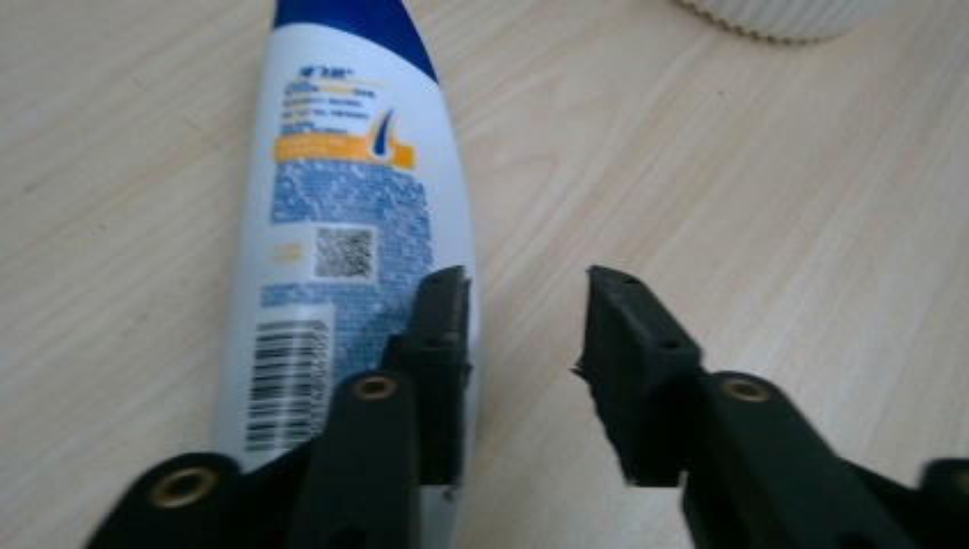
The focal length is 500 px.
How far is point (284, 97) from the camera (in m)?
0.133
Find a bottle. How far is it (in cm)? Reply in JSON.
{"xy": [343, 229], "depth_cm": 11.8}
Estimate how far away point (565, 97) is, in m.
0.189
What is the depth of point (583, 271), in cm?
16.0
